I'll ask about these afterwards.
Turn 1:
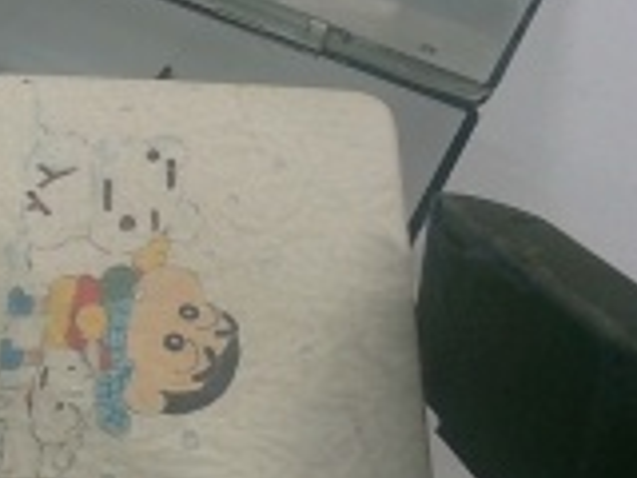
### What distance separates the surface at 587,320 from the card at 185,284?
37 mm

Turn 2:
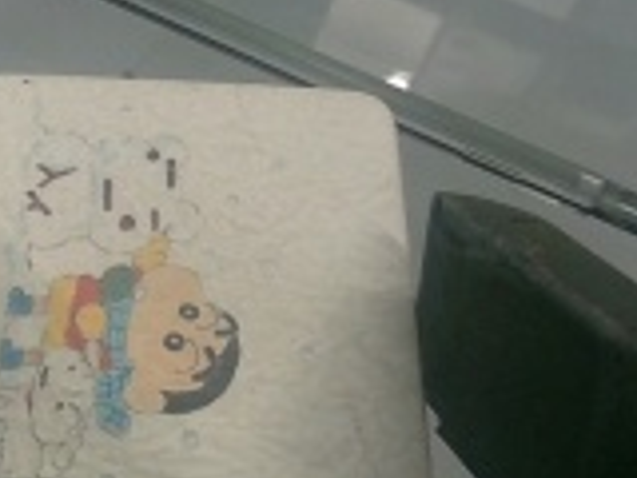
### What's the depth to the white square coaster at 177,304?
88 mm

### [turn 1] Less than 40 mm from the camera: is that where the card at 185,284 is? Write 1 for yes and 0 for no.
0

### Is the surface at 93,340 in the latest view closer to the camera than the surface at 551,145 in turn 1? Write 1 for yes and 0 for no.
1

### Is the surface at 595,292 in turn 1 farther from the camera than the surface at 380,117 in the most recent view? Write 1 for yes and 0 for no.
0

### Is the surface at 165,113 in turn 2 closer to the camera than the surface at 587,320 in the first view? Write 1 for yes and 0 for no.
0

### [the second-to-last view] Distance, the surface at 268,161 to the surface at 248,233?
9 mm

